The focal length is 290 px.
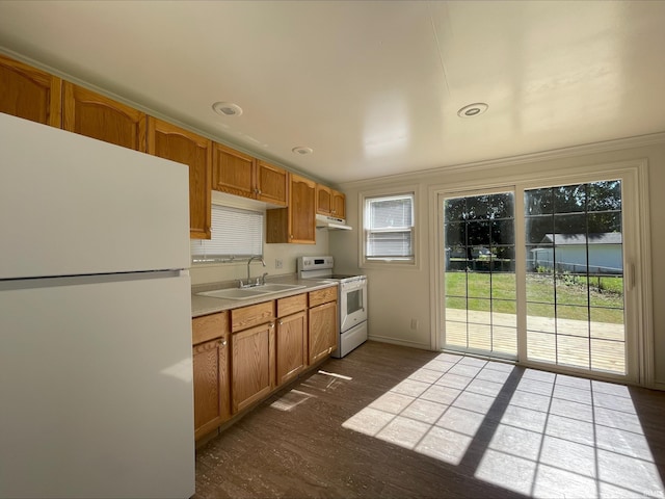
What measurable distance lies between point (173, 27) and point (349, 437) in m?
2.55

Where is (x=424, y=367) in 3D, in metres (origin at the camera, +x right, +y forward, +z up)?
(1.01, 3.12, -1.29)

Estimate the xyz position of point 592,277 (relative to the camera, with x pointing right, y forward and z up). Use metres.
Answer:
(2.66, 2.91, -0.28)

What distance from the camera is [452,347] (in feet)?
11.9

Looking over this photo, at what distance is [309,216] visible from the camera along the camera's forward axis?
11.2 feet

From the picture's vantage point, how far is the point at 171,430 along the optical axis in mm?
1312

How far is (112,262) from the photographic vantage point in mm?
1104

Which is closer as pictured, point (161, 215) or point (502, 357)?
point (161, 215)

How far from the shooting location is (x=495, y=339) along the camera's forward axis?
3393mm

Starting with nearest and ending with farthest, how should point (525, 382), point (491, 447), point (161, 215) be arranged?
point (161, 215), point (491, 447), point (525, 382)

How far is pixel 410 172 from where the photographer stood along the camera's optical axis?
373cm

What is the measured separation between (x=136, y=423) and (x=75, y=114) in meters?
1.57

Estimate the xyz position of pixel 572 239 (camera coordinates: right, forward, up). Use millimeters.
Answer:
(2514, 2998, 104)

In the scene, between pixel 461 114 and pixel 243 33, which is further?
pixel 461 114

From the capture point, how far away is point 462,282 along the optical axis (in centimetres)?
356

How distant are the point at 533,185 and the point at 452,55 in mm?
2302

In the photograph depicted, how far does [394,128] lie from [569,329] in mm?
2798

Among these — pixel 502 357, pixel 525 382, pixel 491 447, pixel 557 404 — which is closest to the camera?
pixel 491 447

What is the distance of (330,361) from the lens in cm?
333

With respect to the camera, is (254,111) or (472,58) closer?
(472,58)

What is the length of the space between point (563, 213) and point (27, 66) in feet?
14.0

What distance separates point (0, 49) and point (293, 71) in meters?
1.46

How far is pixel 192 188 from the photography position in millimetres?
2105
